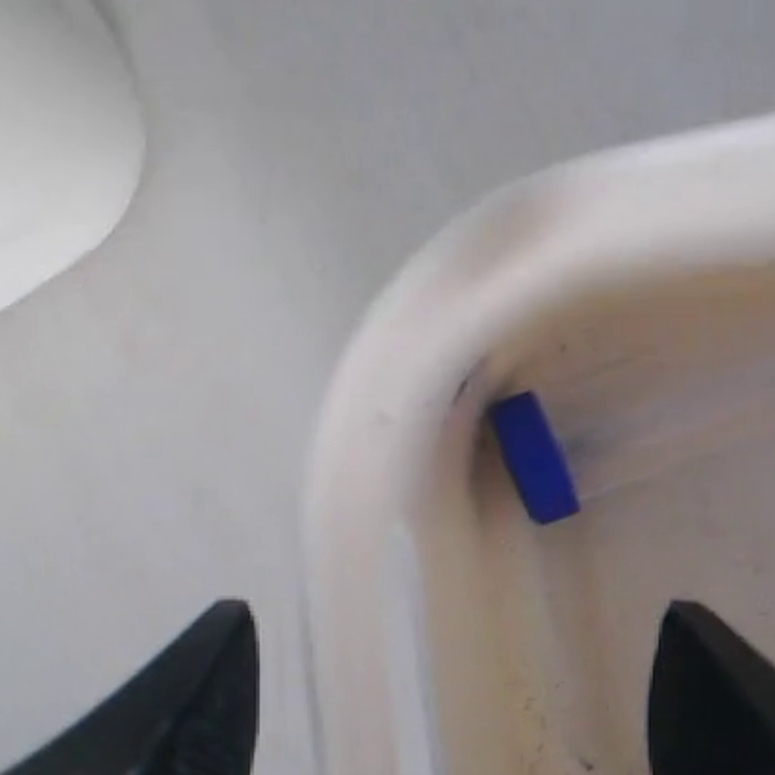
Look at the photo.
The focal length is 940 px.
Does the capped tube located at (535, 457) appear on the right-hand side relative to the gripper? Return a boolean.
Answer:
true
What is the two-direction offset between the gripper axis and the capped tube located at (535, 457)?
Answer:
0.020 meters right; 0.023 meters down
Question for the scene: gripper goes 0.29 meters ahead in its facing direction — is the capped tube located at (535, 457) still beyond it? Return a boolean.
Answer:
false
